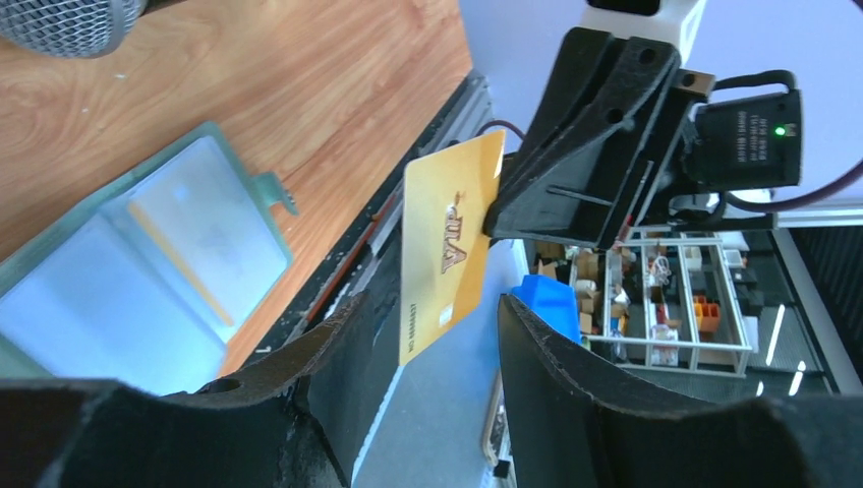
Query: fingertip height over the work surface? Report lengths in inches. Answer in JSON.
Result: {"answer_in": 6}
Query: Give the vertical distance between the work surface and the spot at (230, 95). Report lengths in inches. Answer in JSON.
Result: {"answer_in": 0}
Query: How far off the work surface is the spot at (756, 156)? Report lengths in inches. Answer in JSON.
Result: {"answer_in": 11}
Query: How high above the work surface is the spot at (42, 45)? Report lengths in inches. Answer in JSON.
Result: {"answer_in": 1}
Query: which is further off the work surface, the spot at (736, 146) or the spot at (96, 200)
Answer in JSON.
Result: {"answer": "spot at (736, 146)"}
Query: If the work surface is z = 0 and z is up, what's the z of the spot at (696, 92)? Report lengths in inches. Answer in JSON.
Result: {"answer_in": 10}
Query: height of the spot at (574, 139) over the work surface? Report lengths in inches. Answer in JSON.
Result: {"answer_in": 8}
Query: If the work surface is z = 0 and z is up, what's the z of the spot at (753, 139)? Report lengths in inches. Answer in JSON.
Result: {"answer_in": 11}
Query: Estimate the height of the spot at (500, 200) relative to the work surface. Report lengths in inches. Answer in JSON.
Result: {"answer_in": 7}
